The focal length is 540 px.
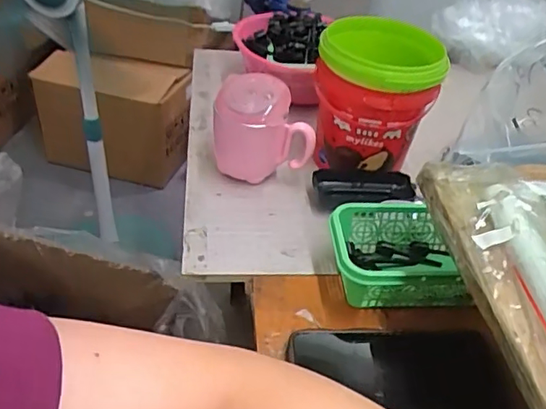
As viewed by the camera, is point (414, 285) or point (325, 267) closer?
point (414, 285)

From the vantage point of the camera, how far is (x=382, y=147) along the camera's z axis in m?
0.58

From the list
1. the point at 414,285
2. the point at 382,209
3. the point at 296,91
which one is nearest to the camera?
the point at 414,285

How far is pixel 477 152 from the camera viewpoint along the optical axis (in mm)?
497

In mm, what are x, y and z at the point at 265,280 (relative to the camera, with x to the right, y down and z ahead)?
(-7, 69, 496)

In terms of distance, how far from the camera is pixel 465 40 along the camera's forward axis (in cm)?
85.8

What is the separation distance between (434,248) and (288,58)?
0.33 m

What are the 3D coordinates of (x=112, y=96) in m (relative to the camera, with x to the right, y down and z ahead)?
(-0.464, -0.313, 1.577)

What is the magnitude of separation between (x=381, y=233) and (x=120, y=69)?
4.040ft

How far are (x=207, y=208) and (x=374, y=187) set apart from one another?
18.8cm

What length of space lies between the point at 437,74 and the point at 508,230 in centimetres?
23.6

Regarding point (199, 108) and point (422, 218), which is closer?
point (422, 218)

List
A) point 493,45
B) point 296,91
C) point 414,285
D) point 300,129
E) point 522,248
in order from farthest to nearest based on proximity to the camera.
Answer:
point 493,45 → point 296,91 → point 300,129 → point 414,285 → point 522,248

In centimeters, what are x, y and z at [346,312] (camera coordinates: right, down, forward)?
(6.4, 9.5, 47.3)

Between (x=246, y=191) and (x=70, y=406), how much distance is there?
42.0 centimetres

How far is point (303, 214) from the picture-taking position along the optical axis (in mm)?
573

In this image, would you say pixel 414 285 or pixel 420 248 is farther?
pixel 420 248

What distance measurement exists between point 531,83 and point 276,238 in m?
0.33

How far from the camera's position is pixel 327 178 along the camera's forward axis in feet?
1.98

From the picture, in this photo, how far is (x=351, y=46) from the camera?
24.13 inches

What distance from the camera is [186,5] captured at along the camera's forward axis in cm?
158.0

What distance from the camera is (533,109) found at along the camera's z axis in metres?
0.62

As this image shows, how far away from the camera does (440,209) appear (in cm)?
39.1
